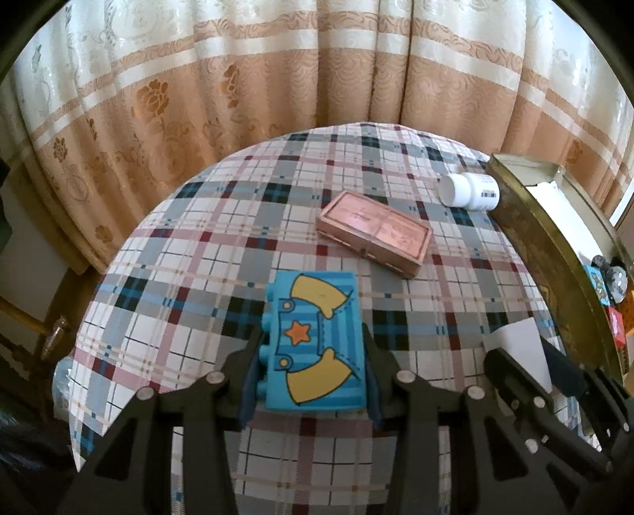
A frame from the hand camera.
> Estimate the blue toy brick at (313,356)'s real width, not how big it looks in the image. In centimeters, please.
about 3.7 centimeters
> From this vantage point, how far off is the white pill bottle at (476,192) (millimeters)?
about 164 millimeters
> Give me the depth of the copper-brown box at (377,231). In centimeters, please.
about 14.7 centimeters
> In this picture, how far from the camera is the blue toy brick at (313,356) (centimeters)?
about 9.0 centimeters
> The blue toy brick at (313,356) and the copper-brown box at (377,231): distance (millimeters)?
about 91 millimeters
